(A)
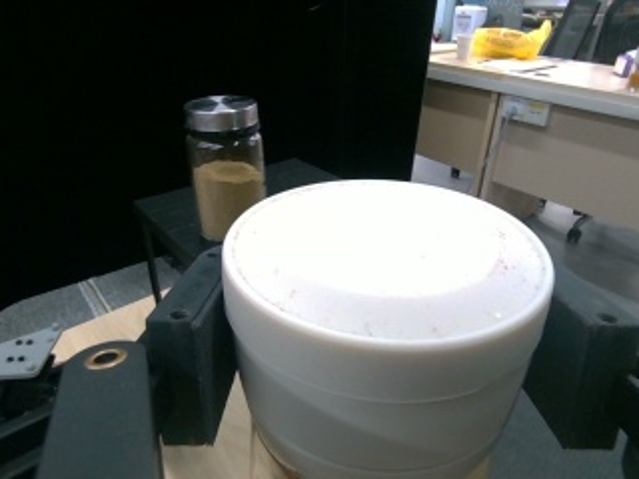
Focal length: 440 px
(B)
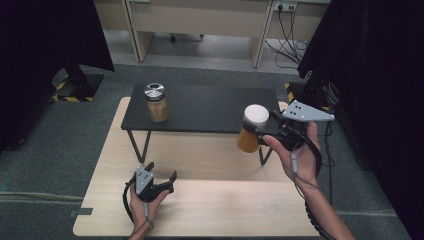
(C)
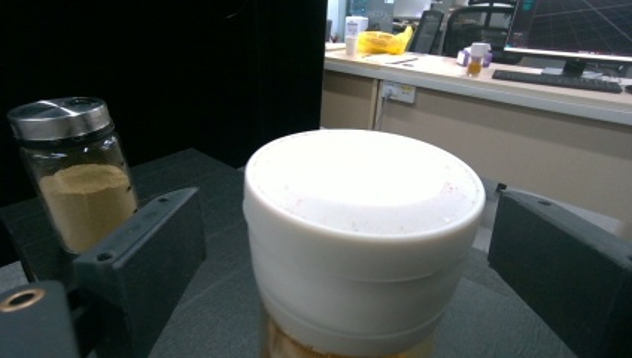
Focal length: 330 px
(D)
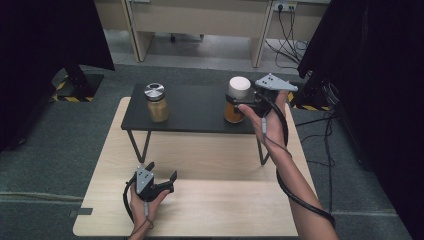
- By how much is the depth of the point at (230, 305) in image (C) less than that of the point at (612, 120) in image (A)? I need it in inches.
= 48.5
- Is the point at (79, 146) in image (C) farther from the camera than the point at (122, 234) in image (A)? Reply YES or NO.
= NO
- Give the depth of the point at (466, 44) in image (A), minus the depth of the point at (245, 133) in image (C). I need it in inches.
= 20.2
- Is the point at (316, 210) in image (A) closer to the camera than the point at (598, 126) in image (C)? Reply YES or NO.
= YES
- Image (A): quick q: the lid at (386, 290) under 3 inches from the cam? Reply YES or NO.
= YES
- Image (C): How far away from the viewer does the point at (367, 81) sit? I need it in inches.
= 70.6
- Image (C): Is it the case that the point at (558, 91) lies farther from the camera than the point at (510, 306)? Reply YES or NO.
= YES
